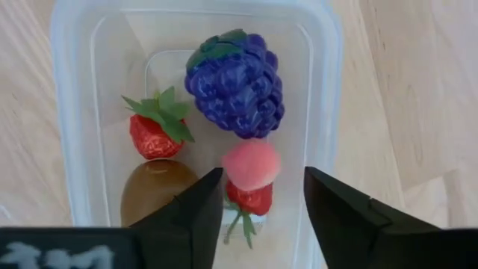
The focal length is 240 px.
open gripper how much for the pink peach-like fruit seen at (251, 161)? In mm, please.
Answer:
About 29mm, judging by the image.
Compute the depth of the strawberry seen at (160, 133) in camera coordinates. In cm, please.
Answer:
Roughly 12.9cm from the viewpoint.
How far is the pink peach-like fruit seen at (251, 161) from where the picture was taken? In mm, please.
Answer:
124mm.
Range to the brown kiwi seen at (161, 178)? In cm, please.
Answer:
Roughly 12.9cm from the viewpoint.
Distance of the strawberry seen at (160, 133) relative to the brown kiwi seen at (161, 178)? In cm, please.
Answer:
Just about 2.4cm.
